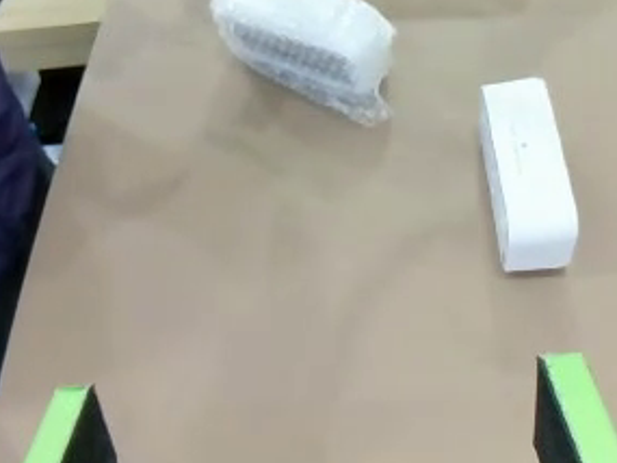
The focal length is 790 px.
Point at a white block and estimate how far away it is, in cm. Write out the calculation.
Location: (524, 159)
Edge pixels: (514, 83), (544, 269)
Size in the image = sqrt((544 - 514)**2 + (269 - 83)**2) = 188 px
Actual size ~ 13.7 cm
Distance from the camera = focal length * actual size / size in the image = 790 * 13.7 / 188 = 57.6 cm
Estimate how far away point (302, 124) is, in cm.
65.2
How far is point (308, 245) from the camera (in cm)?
58.9
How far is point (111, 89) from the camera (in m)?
0.70
